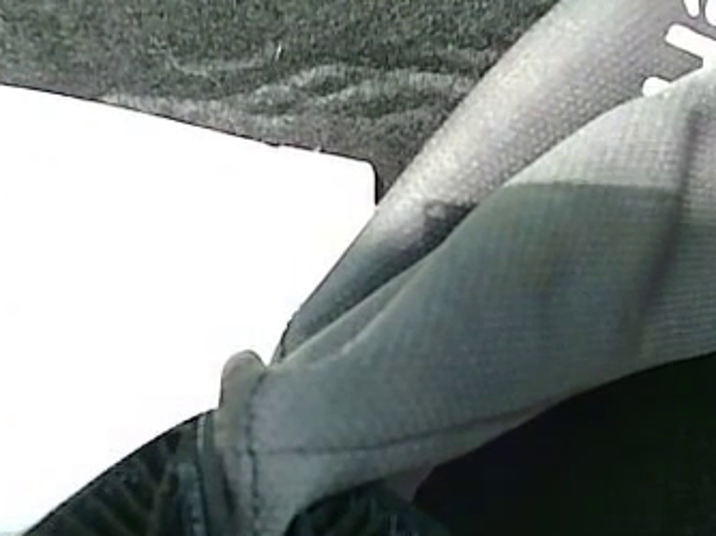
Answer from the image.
Operator: Which of these is closer to the viewer: the surface at x=311, y=35 or the surface at x=440, y=326?
Robot: The surface at x=440, y=326, it seems.
Operator: depth from camera for the surface at x=586, y=402
Robot: Somewhere near 22.4 cm.
Operator: Can you tell me whether the surface at x=290, y=462 or the surface at x=174, y=136 is closer to the camera?
Robot: Going with the surface at x=290, y=462.
Operator: The surface at x=511, y=453 — depth?
Robot: 22.7 cm from the camera.
Operator: Looking at this photo, what's the depth of the surface at x=140, y=468?
Robot: About 12.2 cm from the camera.
